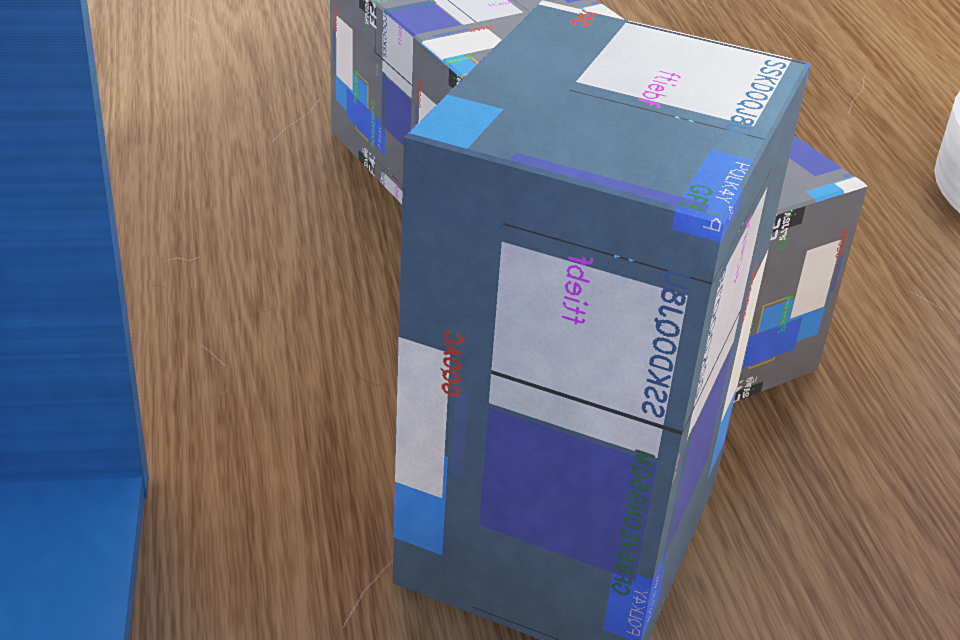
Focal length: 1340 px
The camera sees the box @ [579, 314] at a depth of 26.8 cm.
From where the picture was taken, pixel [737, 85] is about 28.5 cm away.
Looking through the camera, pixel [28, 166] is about 29.4 cm away.
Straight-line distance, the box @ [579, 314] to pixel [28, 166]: 12.6 cm.
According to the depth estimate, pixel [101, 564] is 33.0 cm from the camera.
